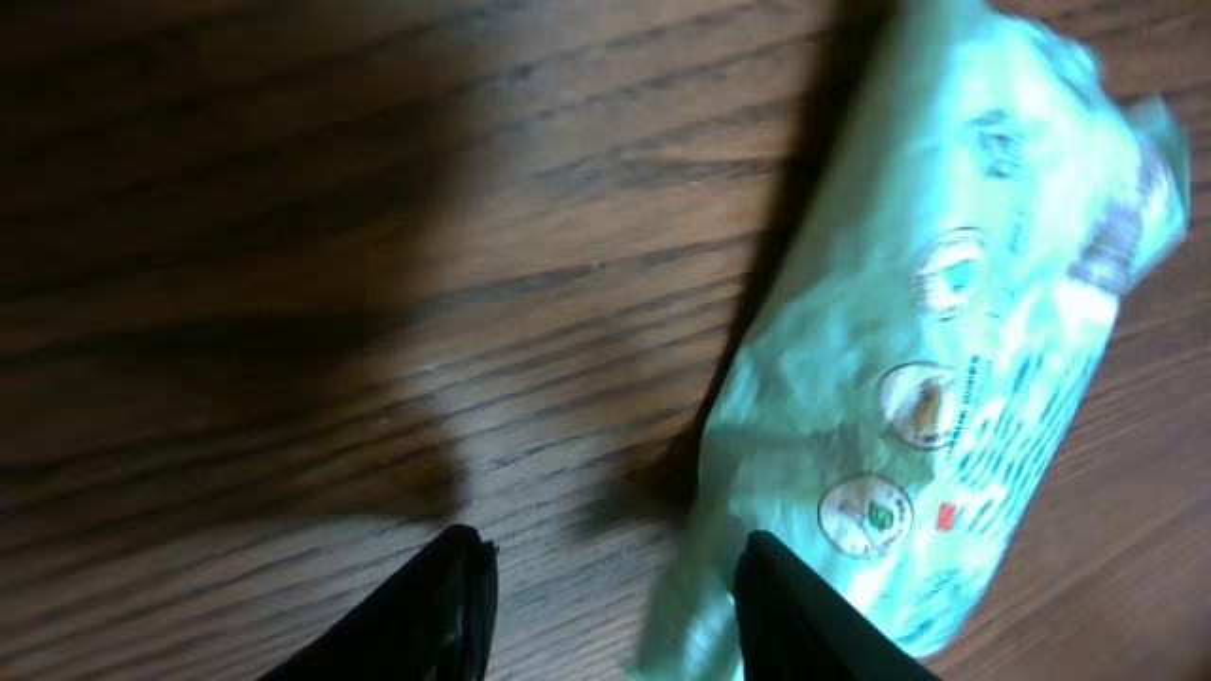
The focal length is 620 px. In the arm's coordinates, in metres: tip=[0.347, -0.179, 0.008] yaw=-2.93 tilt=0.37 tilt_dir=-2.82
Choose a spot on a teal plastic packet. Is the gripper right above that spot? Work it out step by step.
Teal plastic packet: pixel (998, 214)
Where the gripper would land: (566, 494)
Offset right in the image ~ 0.063 m
Offset up in the image ~ 0.050 m
Image right, in the arm's axes = (cos(yaw), sin(yaw)) = (cos(-2.93), sin(-2.93)) = (-0.978, -0.210)
Image up, in the arm's axes = (-sin(yaw), cos(yaw)) = (0.210, -0.978)
Move = offset right * image right + offset up * image up = 0.063 * (-0.978, -0.210) + 0.050 * (0.210, -0.978) = (-0.051, -0.062) m
Target = tip + move = (0.347, -0.179) + (-0.051, -0.062) = (0.296, -0.241) m
Distance to move = sqrt((-0.051)**2 + (-0.062)**2) = 0.080 m
Lined up (within 0.02 m)? 0.080 >= 0.02, so no
